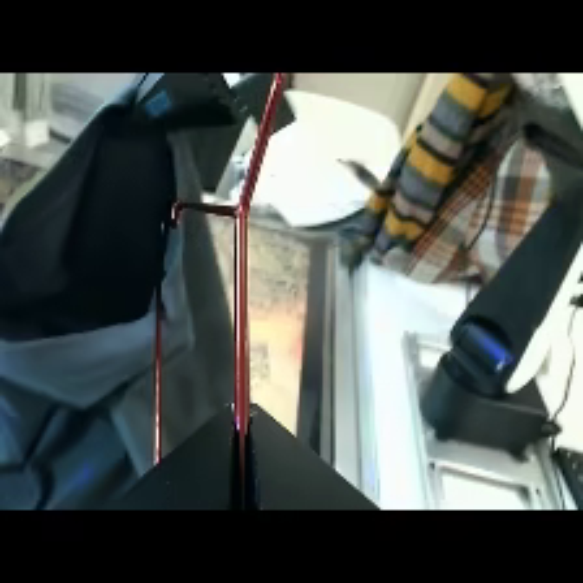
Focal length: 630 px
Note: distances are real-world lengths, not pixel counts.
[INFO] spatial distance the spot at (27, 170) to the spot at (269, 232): 0.446 m.
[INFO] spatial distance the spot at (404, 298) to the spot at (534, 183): 0.266 m.
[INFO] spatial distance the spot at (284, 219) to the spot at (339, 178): 0.242 m.
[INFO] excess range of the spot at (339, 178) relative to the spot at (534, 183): 0.457 m.
